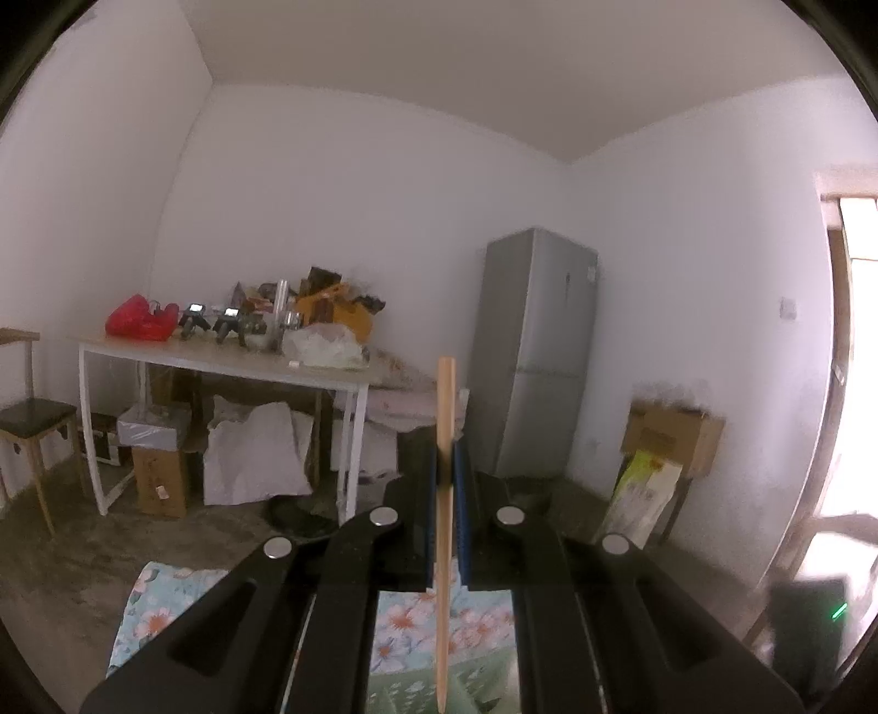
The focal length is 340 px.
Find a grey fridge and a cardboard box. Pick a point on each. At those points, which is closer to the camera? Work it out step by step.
Grey fridge: pixel (528, 360), depth ≈ 198.3 cm
Cardboard box: pixel (159, 472), depth ≈ 93.9 cm
Depths: 93.9 < 198.3
Answer: cardboard box
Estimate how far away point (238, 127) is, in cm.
166.9
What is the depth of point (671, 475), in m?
1.16
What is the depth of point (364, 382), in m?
1.02
